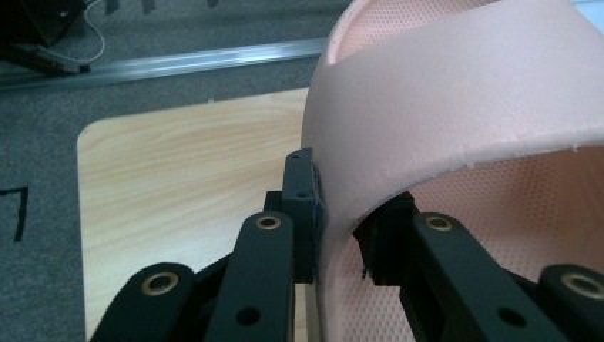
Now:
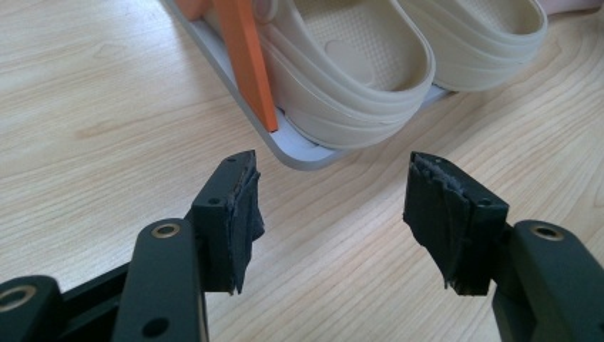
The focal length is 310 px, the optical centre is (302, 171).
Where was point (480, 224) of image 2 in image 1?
on the gripper
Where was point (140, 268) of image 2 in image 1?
on the gripper
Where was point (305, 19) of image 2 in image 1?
hidden
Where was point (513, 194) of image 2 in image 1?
out of view
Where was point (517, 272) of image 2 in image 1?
on the gripper
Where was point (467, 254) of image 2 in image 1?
on the gripper
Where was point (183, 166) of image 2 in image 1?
out of view
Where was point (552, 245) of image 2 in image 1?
on the gripper
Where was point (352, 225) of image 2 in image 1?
out of view
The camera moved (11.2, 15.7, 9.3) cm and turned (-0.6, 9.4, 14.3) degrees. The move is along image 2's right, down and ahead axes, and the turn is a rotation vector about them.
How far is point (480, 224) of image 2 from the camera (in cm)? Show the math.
Match in image 1: it moves with the camera, so can't triangulate
Estimated depth ≈ 7.2 cm
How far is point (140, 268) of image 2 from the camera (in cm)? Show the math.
Match in image 1: it moves with the camera, so can't triangulate
Estimated depth ≈ 5.9 cm
